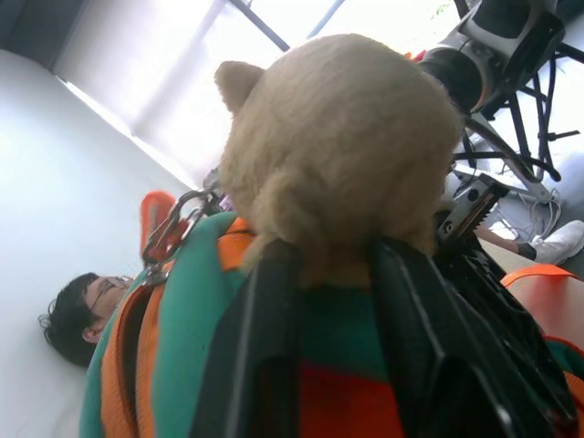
dist the surface at x=327, y=209 to the surface at x=259, y=73: 0.054 metres.
camera depth of the surface at x=327, y=209: 0.089 metres.
lens-to-surface at x=386, y=90 distance: 0.088 metres.
the surface at x=400, y=254 depth estimate: 0.079 metres.
the surface at x=474, y=41 range from camera: 0.251 metres.
